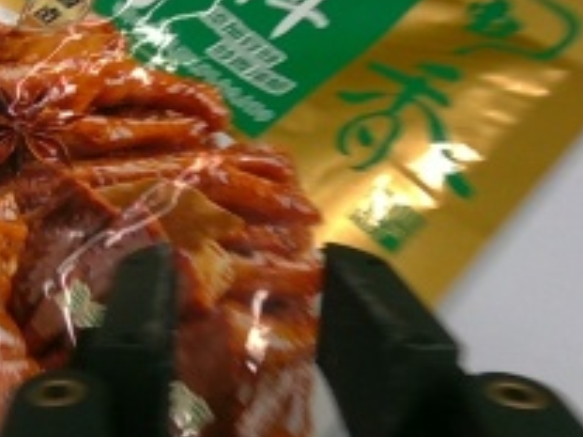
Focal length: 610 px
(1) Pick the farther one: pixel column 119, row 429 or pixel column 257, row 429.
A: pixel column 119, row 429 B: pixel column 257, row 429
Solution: B
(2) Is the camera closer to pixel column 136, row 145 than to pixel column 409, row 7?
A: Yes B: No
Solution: A
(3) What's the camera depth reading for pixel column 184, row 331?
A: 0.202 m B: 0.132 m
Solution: B
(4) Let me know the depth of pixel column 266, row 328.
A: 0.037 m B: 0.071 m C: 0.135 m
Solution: C
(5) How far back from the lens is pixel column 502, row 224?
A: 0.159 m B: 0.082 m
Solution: A
